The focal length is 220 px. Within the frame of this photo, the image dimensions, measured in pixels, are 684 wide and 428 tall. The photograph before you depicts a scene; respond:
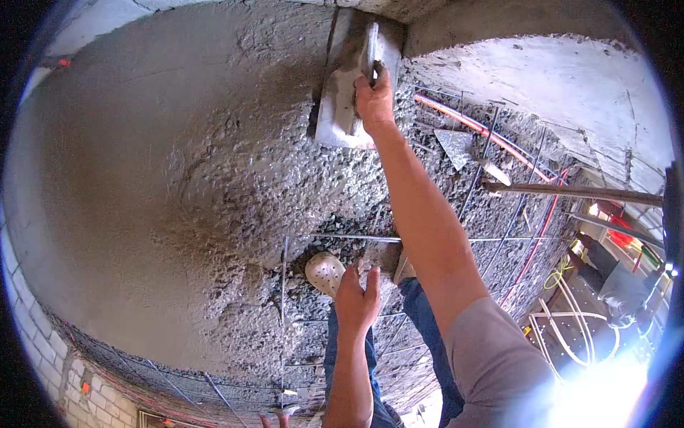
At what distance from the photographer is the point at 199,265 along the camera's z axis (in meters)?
0.502

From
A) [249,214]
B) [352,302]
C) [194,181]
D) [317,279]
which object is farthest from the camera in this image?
[317,279]

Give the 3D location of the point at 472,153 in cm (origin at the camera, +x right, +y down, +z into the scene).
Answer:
(44.3, -20.7, 64.0)

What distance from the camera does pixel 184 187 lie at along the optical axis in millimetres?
410

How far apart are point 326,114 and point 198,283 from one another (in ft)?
1.843

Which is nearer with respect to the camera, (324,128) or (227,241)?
(324,128)

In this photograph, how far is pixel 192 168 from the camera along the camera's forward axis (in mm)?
398

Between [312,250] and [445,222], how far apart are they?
470 mm

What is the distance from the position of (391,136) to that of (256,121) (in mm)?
265

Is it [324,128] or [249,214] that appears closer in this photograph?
[324,128]

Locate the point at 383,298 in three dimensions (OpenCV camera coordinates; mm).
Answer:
(169, 344, 851)

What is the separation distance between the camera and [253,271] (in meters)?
0.611

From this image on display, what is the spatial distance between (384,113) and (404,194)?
0.433 feet

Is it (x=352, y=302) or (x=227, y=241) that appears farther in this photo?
(x=227, y=241)

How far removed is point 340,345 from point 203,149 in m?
0.464

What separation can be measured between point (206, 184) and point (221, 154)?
75 millimetres

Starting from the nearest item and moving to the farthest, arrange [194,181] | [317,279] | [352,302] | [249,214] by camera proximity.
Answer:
[352,302] → [194,181] → [249,214] → [317,279]

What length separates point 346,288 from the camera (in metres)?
0.371

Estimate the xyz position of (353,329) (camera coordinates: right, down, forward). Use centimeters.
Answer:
(1.9, 18.7, 32.8)

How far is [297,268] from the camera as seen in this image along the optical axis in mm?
688

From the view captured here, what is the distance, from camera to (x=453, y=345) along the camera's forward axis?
193 millimetres

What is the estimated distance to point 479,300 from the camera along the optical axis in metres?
0.200

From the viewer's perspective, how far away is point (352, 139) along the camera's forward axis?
17.50 inches
